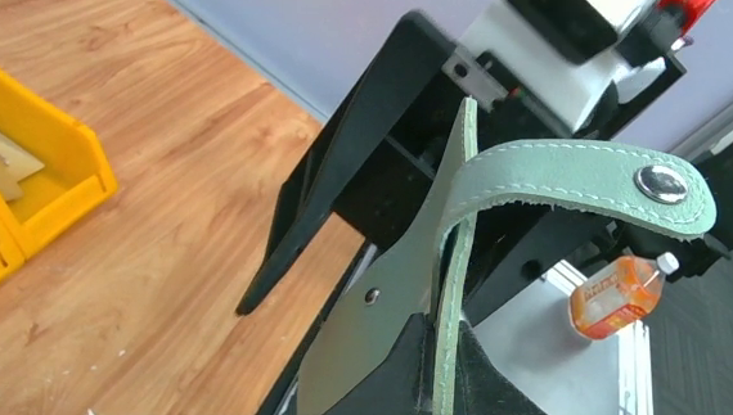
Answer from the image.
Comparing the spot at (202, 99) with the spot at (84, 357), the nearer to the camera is the spot at (84, 357).
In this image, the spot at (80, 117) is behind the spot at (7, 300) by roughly 157 mm.
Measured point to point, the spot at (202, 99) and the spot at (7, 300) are 369 mm apart.
